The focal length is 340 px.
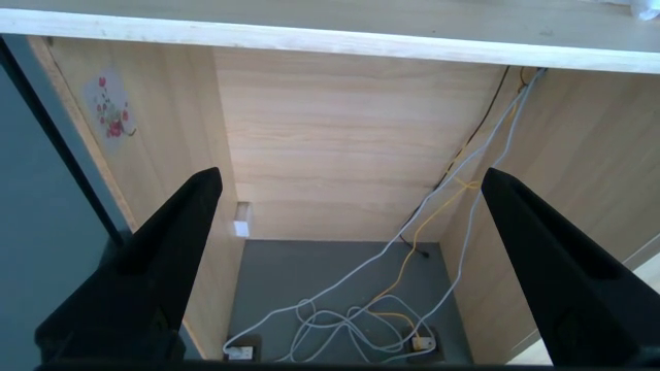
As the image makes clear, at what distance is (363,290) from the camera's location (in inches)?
45.58

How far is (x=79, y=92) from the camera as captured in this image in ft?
0.948

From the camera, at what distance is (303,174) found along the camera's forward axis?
3.378ft

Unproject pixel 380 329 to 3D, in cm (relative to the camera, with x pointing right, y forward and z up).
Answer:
(15.1, 108.8, -40.5)

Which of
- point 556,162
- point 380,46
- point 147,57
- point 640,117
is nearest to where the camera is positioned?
point 380,46

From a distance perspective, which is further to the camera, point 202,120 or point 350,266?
point 350,266

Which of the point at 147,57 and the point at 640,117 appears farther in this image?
the point at 640,117

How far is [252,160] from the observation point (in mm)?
975

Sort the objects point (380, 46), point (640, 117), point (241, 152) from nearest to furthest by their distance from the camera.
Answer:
point (380, 46) → point (640, 117) → point (241, 152)

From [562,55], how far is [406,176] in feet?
2.619

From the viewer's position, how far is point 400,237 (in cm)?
126.7

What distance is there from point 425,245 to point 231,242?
68.8 cm

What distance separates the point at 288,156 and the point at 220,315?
46.8cm

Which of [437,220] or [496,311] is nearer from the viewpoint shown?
[496,311]

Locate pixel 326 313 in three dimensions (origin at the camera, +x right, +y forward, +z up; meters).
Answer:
(-0.016, 1.098, -0.361)

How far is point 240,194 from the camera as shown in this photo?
3.504 ft

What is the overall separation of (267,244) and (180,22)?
1.039 meters

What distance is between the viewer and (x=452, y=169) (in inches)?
40.95

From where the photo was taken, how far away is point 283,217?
116.1cm

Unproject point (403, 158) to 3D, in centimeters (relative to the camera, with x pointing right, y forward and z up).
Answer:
(21.0, 100.7, 11.8)

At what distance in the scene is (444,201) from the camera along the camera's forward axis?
114.2 cm

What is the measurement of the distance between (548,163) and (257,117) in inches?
27.10

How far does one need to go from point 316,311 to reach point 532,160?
0.743 meters
